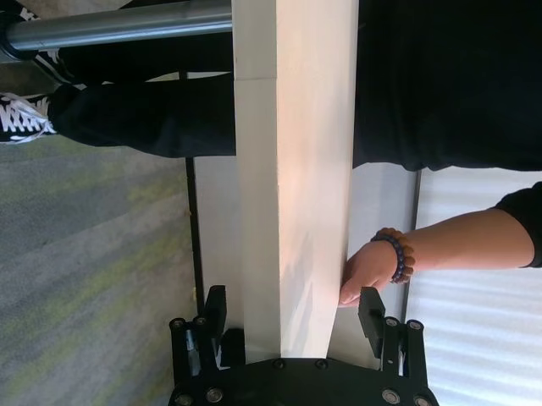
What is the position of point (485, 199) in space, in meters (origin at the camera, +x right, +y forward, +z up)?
(0.773, 1.193, 0.020)

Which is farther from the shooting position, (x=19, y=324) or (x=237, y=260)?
(x=237, y=260)

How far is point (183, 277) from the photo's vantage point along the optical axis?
156.8 cm

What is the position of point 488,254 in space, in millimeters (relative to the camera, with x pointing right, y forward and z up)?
(293, 447, -67)

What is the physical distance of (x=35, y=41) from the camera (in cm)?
35.1

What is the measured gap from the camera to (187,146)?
686mm

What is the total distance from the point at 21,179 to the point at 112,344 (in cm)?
64.3

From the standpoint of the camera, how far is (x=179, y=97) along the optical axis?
2.153 feet

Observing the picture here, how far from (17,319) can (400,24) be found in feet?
3.413

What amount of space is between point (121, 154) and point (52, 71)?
357 mm

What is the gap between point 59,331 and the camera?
36.89 inches

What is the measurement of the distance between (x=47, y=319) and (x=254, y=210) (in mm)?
1027

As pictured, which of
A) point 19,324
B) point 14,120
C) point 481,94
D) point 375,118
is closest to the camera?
point 481,94

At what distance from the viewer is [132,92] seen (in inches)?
27.28

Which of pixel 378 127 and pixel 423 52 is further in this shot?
pixel 378 127

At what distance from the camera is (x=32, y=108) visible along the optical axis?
727 millimetres

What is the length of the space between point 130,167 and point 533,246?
1.139 metres

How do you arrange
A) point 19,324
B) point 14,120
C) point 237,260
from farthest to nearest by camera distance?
point 237,260, point 19,324, point 14,120

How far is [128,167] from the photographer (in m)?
1.166

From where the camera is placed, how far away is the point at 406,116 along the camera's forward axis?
0.513 meters

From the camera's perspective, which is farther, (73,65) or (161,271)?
(161,271)

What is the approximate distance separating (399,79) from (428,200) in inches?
34.42

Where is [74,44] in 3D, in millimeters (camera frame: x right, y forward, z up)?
(-205, 344, 167)
